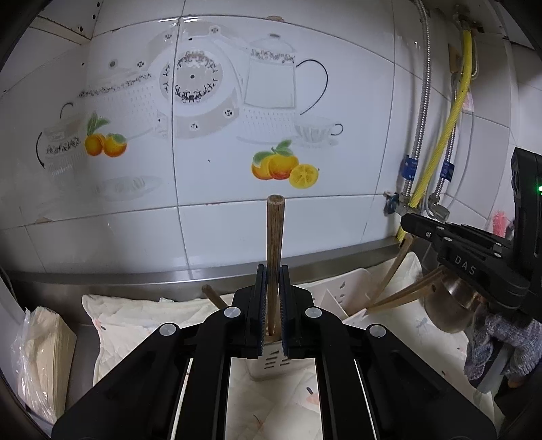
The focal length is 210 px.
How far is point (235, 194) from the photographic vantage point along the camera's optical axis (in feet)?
0.902

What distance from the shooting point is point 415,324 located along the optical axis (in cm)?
33.2

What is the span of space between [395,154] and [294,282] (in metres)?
0.300

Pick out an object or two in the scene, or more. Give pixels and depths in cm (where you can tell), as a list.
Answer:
- white slotted holder [271, 365]: 22.6 cm
- cream cloth [142, 321]: 26.1 cm
- upright wooden chopstick [274, 237]

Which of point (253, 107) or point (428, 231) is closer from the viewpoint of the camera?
point (428, 231)

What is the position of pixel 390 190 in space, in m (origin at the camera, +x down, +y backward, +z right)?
(-0.056, -0.364, 0.232)

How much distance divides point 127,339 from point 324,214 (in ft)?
1.337

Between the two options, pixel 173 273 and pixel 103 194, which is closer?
pixel 103 194

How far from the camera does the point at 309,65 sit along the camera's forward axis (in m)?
0.214

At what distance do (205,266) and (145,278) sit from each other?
0.335 ft

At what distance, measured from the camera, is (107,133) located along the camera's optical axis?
178 mm

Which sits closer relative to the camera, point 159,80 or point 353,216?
point 159,80

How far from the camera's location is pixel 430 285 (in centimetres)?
17.4

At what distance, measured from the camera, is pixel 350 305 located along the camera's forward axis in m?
0.324

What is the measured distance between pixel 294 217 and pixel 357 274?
0.133 m

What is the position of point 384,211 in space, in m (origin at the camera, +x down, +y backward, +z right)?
(-0.014, -0.387, 0.230)

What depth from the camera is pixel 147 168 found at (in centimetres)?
21.9

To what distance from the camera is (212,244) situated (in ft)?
0.985
